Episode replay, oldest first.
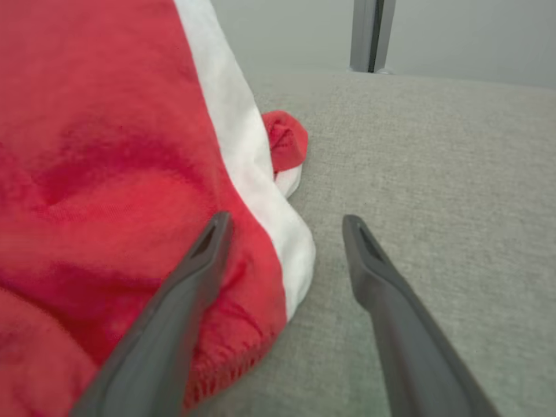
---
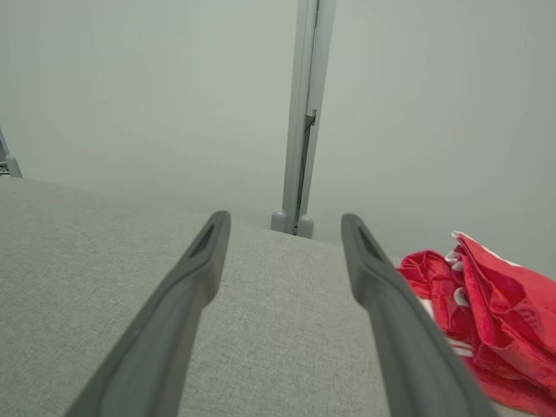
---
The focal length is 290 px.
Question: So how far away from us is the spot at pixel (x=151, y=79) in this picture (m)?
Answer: 0.681

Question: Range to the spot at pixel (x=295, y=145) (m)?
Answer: 0.645

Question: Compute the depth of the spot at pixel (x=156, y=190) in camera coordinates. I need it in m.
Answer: 0.835

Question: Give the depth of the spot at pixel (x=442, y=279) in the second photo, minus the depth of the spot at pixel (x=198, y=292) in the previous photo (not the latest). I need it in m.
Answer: 0.234

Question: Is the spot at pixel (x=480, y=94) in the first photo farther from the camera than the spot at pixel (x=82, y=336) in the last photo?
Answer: No.

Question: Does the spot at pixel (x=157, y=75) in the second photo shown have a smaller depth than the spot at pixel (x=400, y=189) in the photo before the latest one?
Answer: No.

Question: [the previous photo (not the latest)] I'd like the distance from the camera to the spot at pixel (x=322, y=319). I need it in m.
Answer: 0.105

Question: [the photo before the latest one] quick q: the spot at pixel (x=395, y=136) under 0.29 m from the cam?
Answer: Yes.

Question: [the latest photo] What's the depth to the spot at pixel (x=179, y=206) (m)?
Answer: 0.830

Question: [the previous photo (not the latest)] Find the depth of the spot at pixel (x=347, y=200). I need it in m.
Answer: 0.142

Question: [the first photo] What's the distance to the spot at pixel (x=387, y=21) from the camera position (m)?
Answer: 0.455

